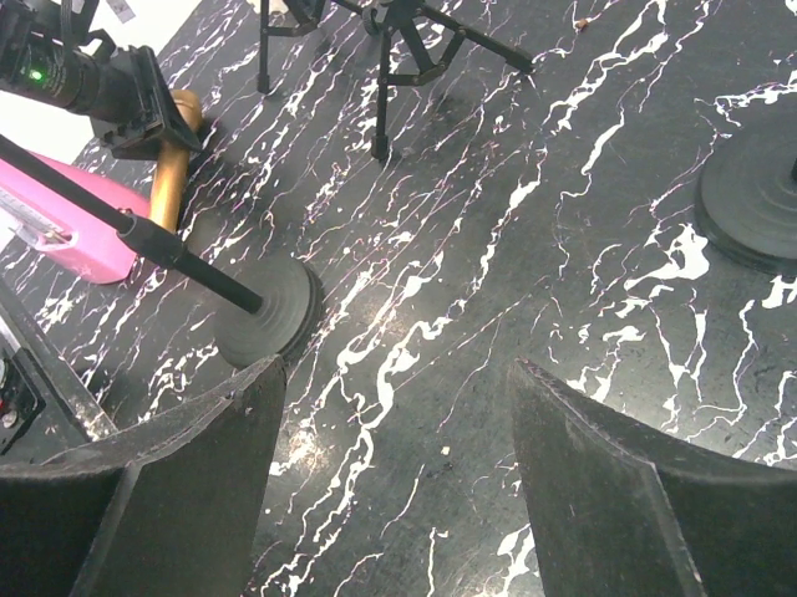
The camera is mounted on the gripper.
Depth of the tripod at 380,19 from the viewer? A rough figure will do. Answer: 0.39 m
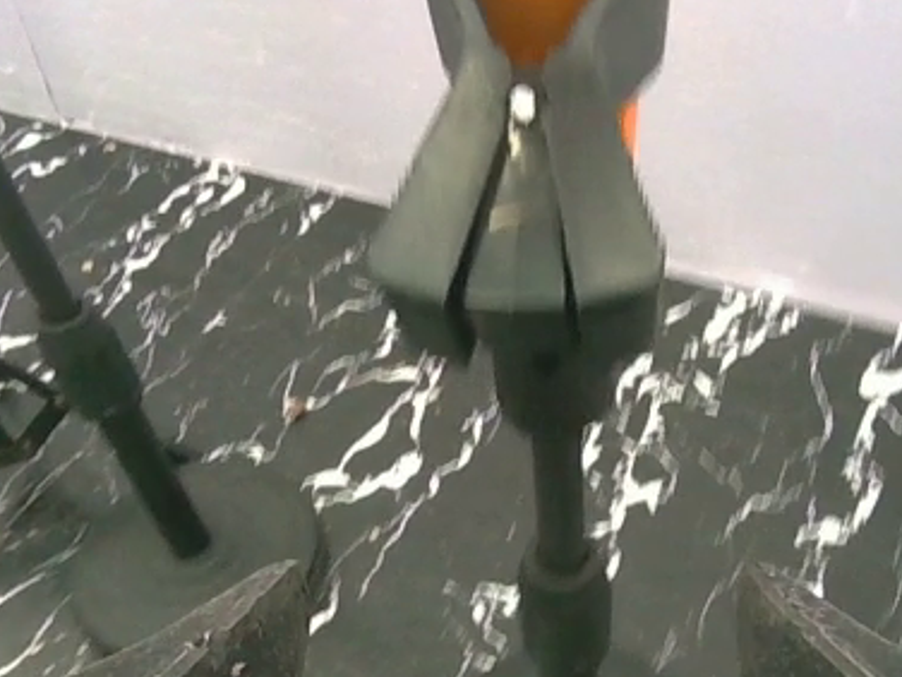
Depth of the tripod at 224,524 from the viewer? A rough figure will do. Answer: 0.41 m
